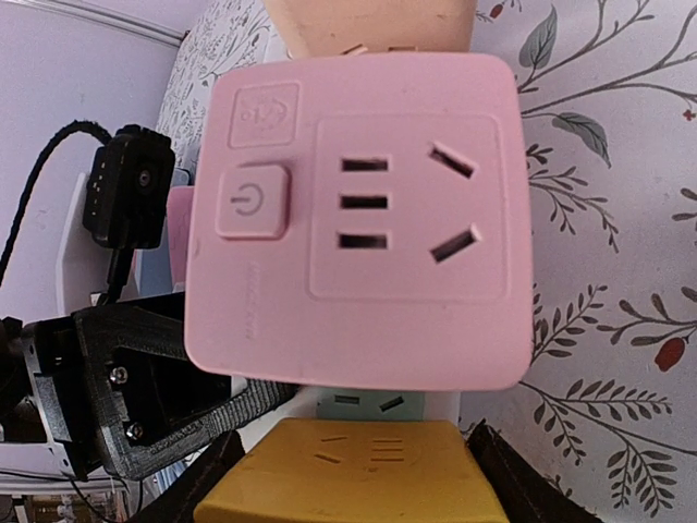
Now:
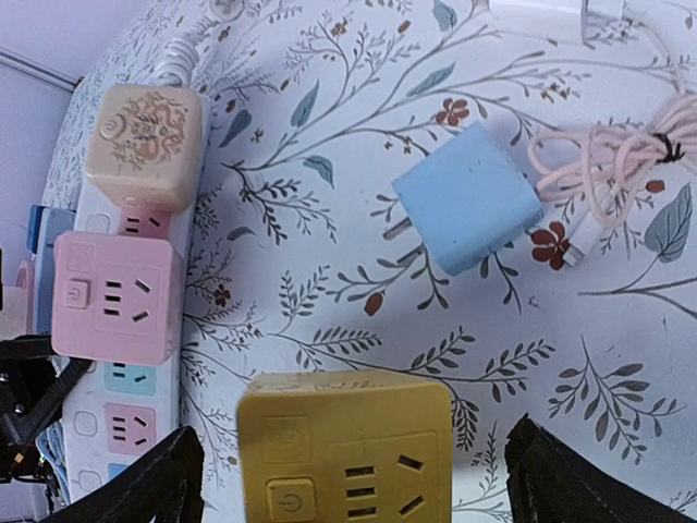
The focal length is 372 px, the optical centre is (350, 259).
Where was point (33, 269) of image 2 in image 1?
hidden
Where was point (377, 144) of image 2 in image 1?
[672, 111]
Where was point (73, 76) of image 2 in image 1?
[178, 30]
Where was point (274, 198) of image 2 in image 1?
hidden
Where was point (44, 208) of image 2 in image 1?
hidden
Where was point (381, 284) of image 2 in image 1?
[685, 327]
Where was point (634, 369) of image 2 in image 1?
out of view
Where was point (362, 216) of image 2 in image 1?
[659, 217]
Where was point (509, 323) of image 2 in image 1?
out of view
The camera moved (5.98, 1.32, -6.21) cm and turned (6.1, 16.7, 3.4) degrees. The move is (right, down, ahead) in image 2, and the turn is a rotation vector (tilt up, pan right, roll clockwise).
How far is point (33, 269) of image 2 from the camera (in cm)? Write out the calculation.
Match in image 1: hidden, so can't triangulate
Depth by eye ≈ 34.8 cm
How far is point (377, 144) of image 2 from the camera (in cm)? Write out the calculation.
Match in image 1: (672, 111)
Lens distortion: too large to triangulate
Depth by eye ≈ 17.5 cm
